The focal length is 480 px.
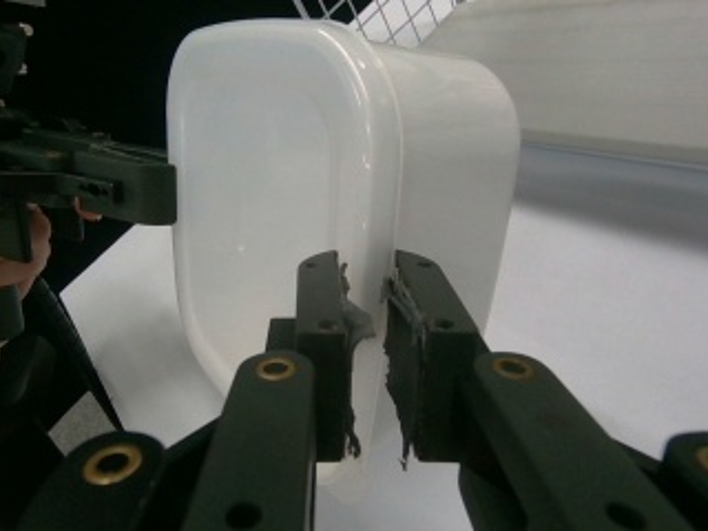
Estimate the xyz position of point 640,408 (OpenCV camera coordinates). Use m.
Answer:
(0.106, 0.053, 0.185)

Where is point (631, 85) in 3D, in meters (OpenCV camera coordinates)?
(0.153, -0.100, 0.275)

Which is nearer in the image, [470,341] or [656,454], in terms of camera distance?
[470,341]

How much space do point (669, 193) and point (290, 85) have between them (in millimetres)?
202

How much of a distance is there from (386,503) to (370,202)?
0.15m

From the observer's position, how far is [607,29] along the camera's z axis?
0.31 meters

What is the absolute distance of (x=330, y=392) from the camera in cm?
7.4

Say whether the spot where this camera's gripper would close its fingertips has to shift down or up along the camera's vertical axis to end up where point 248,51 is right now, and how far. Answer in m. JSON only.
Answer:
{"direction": "up", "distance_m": 0.068}

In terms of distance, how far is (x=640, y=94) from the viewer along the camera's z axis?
0.878ft

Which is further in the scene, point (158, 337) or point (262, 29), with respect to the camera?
point (158, 337)

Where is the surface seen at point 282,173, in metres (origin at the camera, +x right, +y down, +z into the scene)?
(-0.022, -0.027, 0.143)

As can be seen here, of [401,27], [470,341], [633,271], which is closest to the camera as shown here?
[470,341]

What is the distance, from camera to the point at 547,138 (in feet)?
0.94

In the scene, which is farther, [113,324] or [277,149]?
[113,324]

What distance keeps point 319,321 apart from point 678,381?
170mm

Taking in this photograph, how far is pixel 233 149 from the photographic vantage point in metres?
0.16

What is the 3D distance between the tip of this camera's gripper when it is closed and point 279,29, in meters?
0.07

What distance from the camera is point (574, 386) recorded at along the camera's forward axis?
20.0 centimetres

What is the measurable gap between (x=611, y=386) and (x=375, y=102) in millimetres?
158

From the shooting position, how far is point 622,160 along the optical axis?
0.26 metres

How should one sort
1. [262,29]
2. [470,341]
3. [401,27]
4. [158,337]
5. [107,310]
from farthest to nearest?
[401,27], [107,310], [158,337], [262,29], [470,341]

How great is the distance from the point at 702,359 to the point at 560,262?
71 millimetres

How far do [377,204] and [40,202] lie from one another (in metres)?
0.14

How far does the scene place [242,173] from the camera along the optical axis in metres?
0.16

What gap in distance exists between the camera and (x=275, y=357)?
6.9 cm

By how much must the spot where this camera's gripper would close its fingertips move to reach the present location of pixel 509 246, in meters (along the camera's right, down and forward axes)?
(0.080, -0.016, 0.147)

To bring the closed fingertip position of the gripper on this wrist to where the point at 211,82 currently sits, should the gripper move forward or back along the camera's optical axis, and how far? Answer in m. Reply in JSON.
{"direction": "forward", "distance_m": 0.050}
